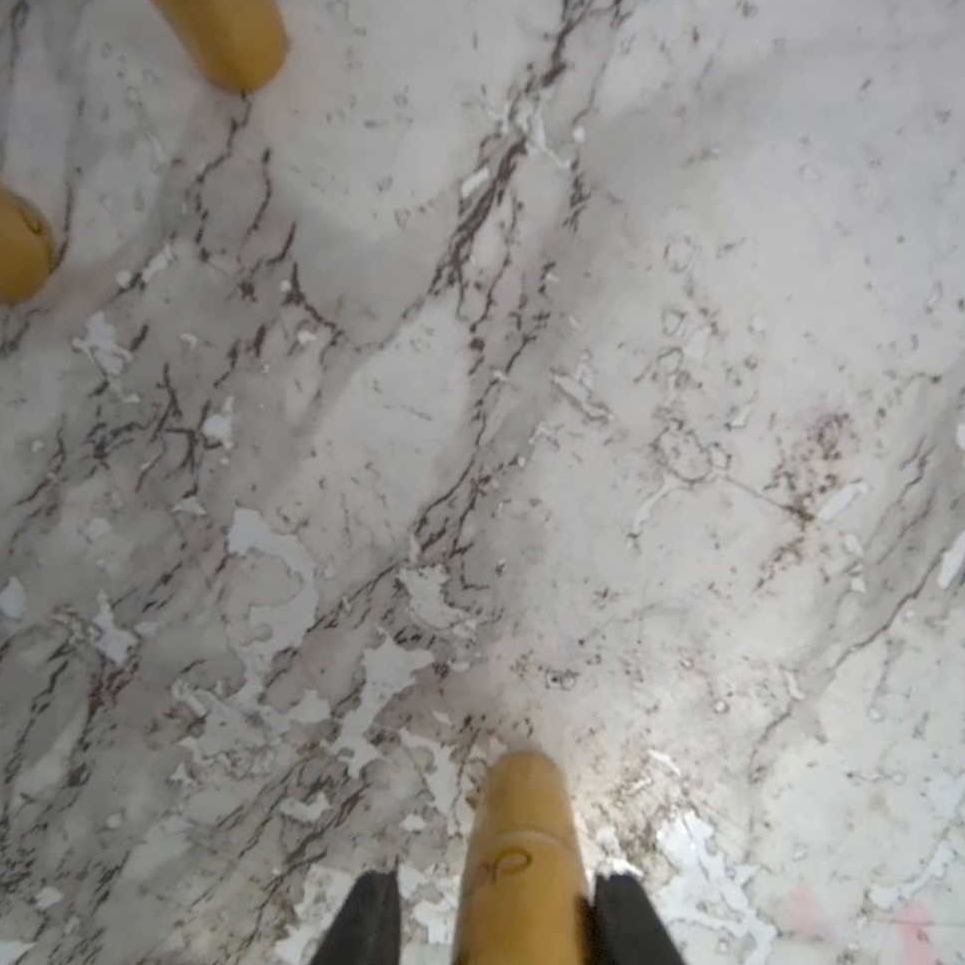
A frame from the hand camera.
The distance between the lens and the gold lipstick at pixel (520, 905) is 8 centimeters.
